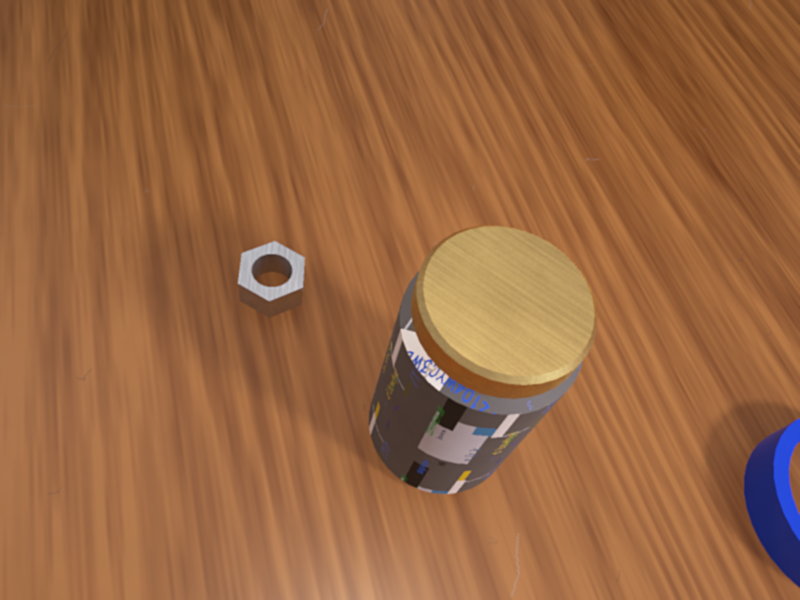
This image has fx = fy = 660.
The jar near (478, 355) lies at roughly 20.7cm from the camera.
Taking depth into account, pixel (101, 580) and the jar near (478, 355) are 18.3cm apart.
From where the picture was taken, the nut near (271, 263) is about 34.8cm away.
Between pixel (87, 109) and pixel (266, 294), the lens is nearest to pixel (266, 294).
Along the camera's viewing axis, pixel (384, 219) is 38.6cm out.
